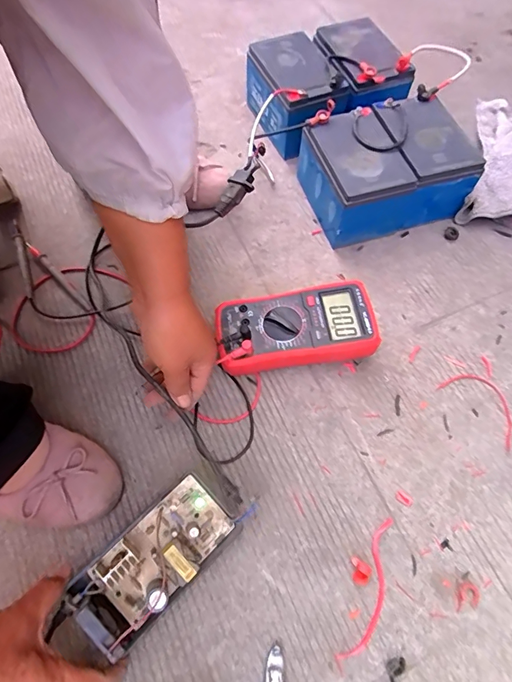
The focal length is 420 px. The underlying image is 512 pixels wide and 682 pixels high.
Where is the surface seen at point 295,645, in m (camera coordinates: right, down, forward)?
(0.037, 0.285, 0.393)

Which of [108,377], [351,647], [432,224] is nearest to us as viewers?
[351,647]

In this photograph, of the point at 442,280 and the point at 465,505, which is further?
the point at 442,280

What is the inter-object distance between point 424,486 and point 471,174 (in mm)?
410

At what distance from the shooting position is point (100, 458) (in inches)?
17.17

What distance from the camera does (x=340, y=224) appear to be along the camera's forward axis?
1.840 ft

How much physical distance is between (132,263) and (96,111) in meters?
0.112

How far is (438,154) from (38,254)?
546mm

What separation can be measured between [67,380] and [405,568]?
0.426 metres

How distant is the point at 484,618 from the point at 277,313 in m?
0.370

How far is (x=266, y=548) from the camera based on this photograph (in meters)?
0.429

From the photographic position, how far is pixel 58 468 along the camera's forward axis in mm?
414

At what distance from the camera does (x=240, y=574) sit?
41.7 centimetres

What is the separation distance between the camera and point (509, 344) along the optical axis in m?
0.535

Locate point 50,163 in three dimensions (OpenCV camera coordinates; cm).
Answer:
(-32.4, -28.1, 66.4)

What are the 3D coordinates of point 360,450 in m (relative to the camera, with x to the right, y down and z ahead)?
(0.118, 0.123, 0.475)

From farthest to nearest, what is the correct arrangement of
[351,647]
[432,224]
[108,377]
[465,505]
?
1. [432,224]
2. [108,377]
3. [465,505]
4. [351,647]

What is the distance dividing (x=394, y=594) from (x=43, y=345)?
0.481 meters

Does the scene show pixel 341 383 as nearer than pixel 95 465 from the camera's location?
No

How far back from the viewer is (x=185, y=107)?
0.949ft

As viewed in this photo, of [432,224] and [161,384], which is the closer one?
[161,384]

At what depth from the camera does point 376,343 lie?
0.482 metres

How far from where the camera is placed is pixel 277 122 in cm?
64.3
